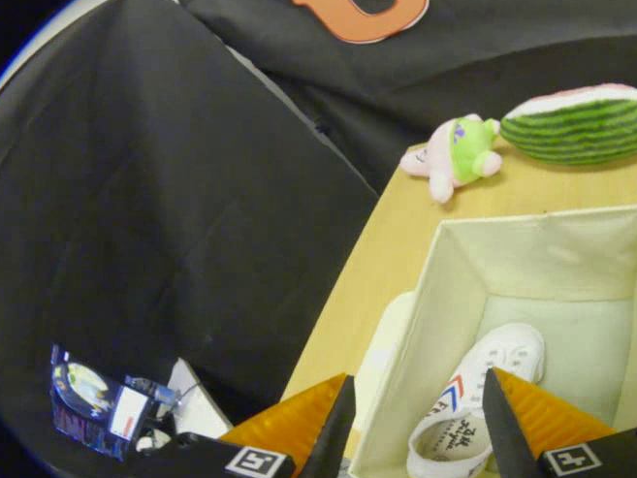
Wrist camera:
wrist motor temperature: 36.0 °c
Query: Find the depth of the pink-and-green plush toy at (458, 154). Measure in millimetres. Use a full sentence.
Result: Relative to the camera, the pink-and-green plush toy at (458, 154) sits at a depth of 481 mm.
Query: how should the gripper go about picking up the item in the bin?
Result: pinch it gently by one side of the opening and lift it straight up so it clears the bin walls.
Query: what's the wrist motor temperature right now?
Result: 36.0 °c
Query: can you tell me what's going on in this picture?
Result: a gripper with orange fingers is over a pale bin holding a white shoe, on a wooden table with a plush toy and a watermelon-looking item behind it.
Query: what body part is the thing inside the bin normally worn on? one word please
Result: foot
